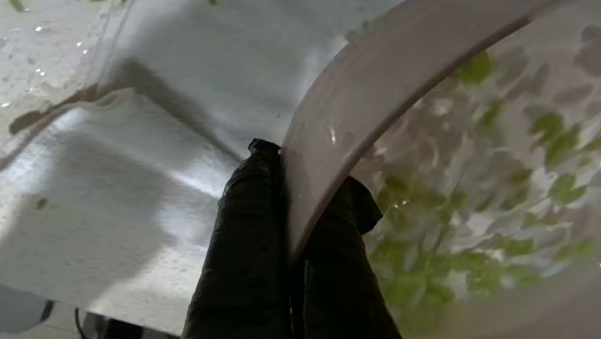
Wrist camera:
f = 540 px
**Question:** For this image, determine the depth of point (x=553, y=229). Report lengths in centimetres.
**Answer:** 18.1cm

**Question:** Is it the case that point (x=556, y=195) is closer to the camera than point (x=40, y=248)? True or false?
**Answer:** True

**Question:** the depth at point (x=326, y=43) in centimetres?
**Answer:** 32.4cm

